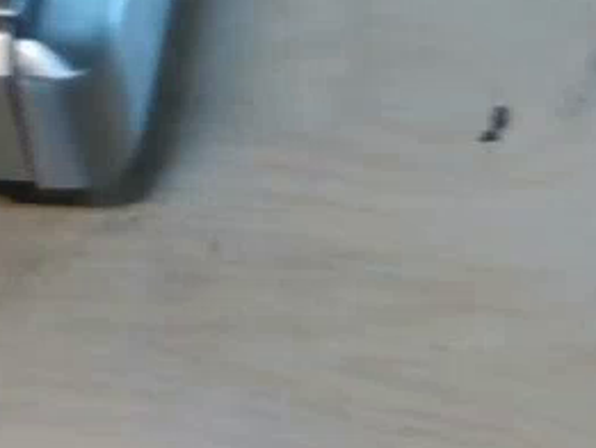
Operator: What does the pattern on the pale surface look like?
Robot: It has faint, blurry streaks like wood grain, running mostly side to side.
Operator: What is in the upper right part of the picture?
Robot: A small dark speck or mark
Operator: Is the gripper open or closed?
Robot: It's not possible to tell, because no pair of fingers or jaws can be clearly seen in the photo.
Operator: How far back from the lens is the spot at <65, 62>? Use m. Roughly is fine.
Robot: The depth is 0.35m.
